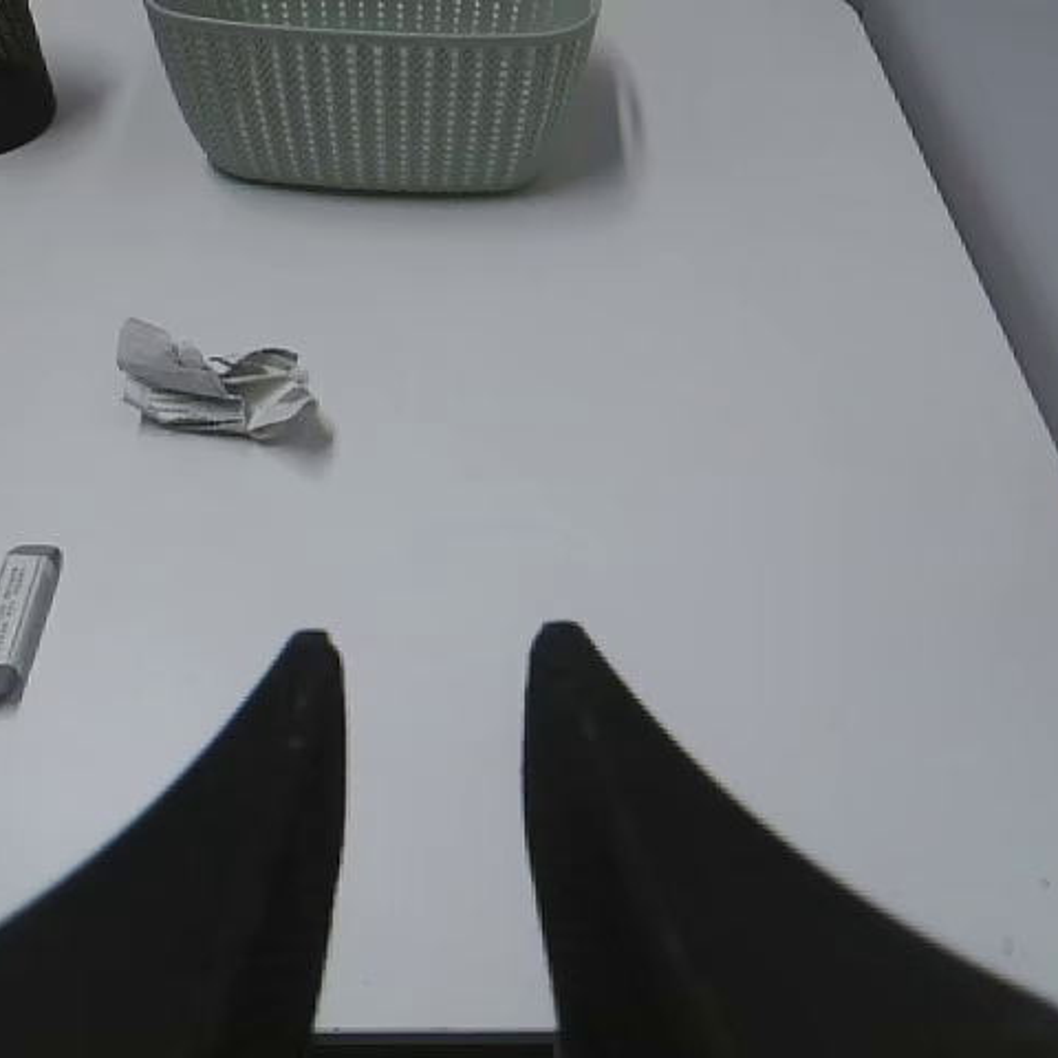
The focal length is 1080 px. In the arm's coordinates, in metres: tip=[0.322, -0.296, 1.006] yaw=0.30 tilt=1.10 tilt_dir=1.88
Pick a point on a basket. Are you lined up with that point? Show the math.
Basket: at (371, 91)
Spot straight below the gripper: below the image
Error right in the image ~ -0.025 m
Error up in the image ~ 0.356 m
Image right, in the arm's axes = (cos(yaw), sin(yaw)) = (cos(0.30), sin(0.30)) = (0.955, 0.296)
Image up, in the arm's axes = (-sin(yaw), cos(yaw)) = (-0.296, 0.955)
Move = error right * image right + error up * image up = -0.025 * (0.955, 0.296) + 0.356 * (-0.296, 0.955) = (-0.129, 0.333) m
Goal = tip + move = (0.322, -0.296) + (-0.129, 0.333) = (0.193, 0.037) m
Length of the move = sqrt((-0.129)**2 + 0.333**2) = 0.357 m
Lined up (within 0.02 m)? 0.357 >= 0.02, so no
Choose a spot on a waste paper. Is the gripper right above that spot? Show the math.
Waste paper: at (217, 386)
Spot straight below the gripper: below the image
Error right in the image ~ -0.082 m
Error up in the image ~ 0.228 m
Image right, in the arm's axes = (cos(yaw), sin(yaw)) = (cos(0.30), sin(0.30)) = (0.955, 0.296)
Image up, in the arm's axes = (-sin(yaw), cos(yaw)) = (-0.296, 0.955)
Move = error right * image right + error up * image up = -0.082 * (0.955, 0.296) + 0.228 * (-0.296, 0.955) = (-0.146, 0.193) m
Goal = tip + move = (0.322, -0.296) + (-0.146, 0.193) = (0.176, -0.103) m
Length of the move = sqrt((-0.146)**2 + 0.193**2) = 0.242 m
Lined up (within 0.02 m)? 0.242 >= 0.02, so no
